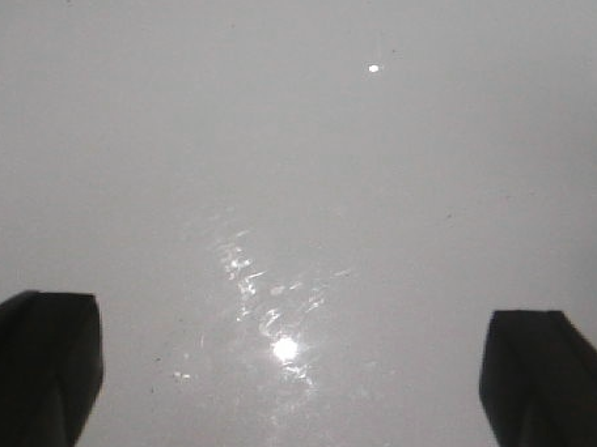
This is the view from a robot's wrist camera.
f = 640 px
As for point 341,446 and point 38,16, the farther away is point 38,16.
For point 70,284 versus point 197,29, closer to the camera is point 70,284.
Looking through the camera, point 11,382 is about 8.4 cm away.
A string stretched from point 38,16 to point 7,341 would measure 69.1 cm.
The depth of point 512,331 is 9.9 cm.
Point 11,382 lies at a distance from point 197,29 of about 60.4 cm.
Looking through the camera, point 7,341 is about 9.1 cm away.
